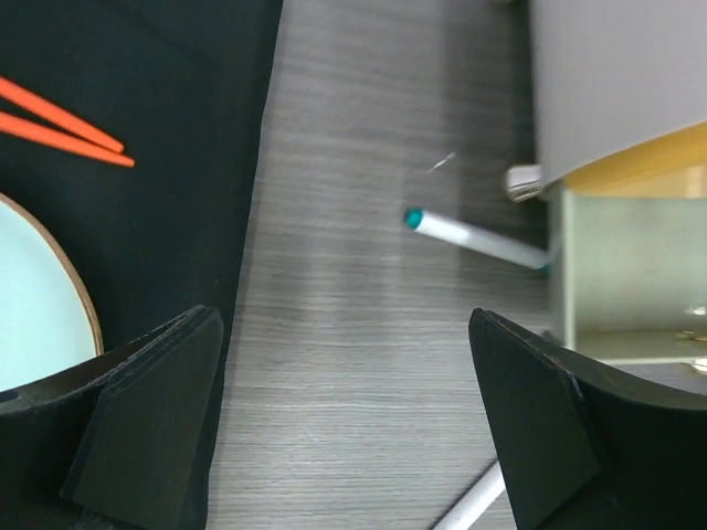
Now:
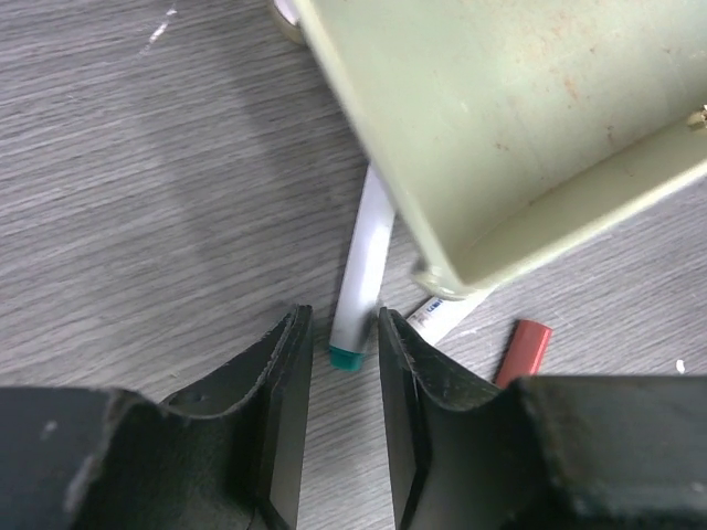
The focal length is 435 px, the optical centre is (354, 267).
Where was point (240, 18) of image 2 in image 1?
[482, 172]
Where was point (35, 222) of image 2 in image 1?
[342, 237]
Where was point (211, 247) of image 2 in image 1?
[419, 288]
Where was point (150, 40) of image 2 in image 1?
[434, 166]
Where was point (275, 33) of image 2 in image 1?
[496, 188]
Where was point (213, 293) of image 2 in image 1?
[410, 312]
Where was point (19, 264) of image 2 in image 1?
[325, 255]
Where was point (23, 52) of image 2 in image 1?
[373, 148]
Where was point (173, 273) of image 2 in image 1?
[396, 293]
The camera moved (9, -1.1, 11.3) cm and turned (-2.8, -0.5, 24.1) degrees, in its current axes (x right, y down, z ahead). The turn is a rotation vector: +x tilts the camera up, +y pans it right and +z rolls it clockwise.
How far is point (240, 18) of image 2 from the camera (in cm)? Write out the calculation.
In image 1: (482, 172)
Lens distortion: small
With the camera's turn undone = (482, 172) rotated by (2.8, 0.5, -24.1) degrees = (433, 104)
Shift in x = 433 - 240 = 193 px
Pixels from centre = 433 - 354 = 79 px
Depth = (focal length × move right - pixels from centre × move ahead) / shift = (435 × 9 - 79 × 11.3) / 193 = (3915 - 892.7) / 193 = 3022.3 / 193 = 15.7 cm
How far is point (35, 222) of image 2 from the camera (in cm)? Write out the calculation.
In image 1: (342, 237)
Lens distortion: small
With the camera's turn undone = (342, 237) rotated by (2.8, 0.5, -24.1) degrees = (330, 223)
Shift in x = 330 - 35 = 295 px
Pixels from centre = 330 - 354 = -24 px
Depth = (focal length × move right - pixels from centre × move ahead) / shift = (435 × 9 - (-24) × 11.3) / 295 = (3915 - (-271.2)) / 295 = 4186.2 / 295 = 14.2 cm
